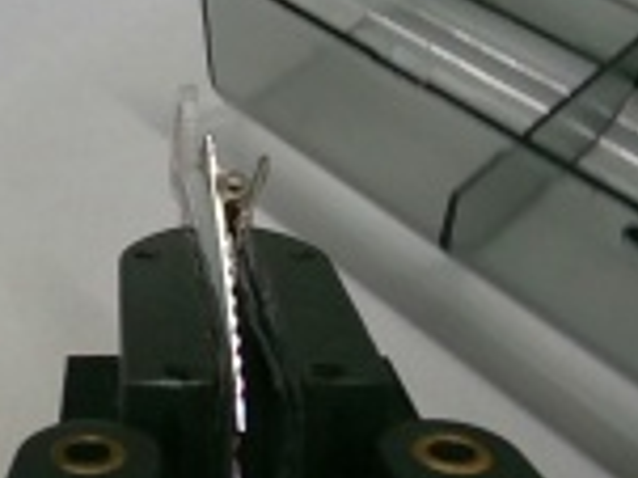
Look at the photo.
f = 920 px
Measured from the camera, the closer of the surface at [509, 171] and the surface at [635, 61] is the surface at [509, 171].
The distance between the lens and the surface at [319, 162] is 18.3 cm.
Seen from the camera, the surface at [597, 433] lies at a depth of 16.0 cm.
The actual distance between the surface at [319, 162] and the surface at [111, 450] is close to 11.9 cm.
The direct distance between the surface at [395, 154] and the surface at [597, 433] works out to 5.6 cm.
